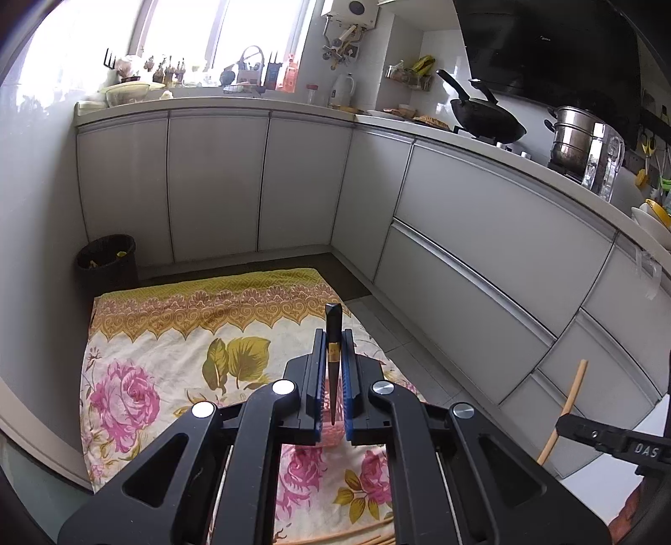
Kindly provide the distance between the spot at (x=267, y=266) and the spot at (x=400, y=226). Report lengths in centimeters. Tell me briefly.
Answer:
The distance separating the spot at (x=267, y=266) and the spot at (x=400, y=226) is roughly 65.5 cm.
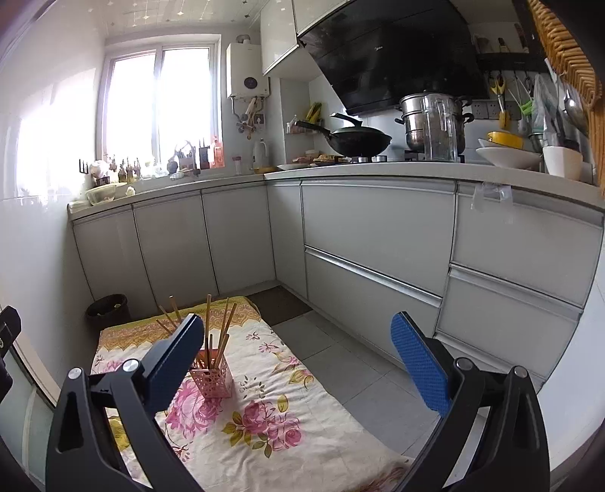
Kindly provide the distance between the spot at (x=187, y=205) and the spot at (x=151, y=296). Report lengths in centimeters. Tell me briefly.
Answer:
The distance separating the spot at (x=187, y=205) and the spot at (x=151, y=296) is roughly 56.9 cm.
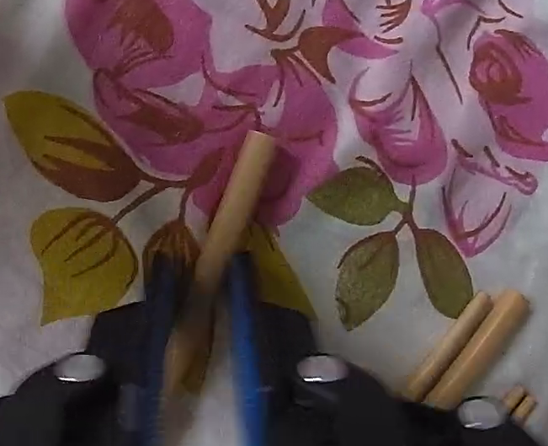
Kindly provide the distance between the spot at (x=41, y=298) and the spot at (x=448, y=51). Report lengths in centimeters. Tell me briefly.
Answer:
The distance separating the spot at (x=41, y=298) and the spot at (x=448, y=51) is roughly 12.5 cm.
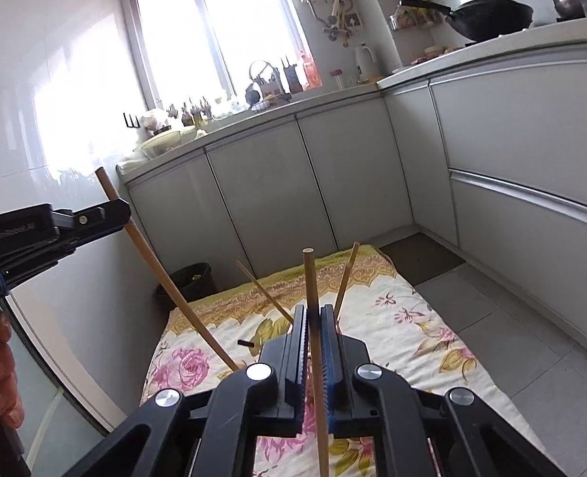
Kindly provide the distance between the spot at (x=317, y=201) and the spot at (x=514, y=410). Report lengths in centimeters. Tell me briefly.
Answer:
The distance separating the spot at (x=317, y=201) and the spot at (x=514, y=410) is roughly 111.8 cm.
